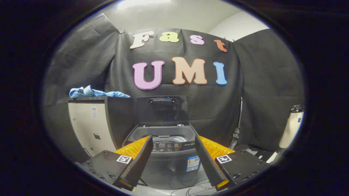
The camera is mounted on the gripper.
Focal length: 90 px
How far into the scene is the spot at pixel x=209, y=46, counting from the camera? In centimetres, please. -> Judging by eye, the spot at pixel x=209, y=46 is 82.9 centimetres from the camera.
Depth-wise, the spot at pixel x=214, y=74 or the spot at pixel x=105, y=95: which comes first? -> Of the spot at pixel x=214, y=74 and the spot at pixel x=105, y=95, the shallower in depth is the spot at pixel x=105, y=95.
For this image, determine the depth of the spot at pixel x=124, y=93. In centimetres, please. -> The picture puts the spot at pixel x=124, y=93 at a depth of 73.4 centimetres.
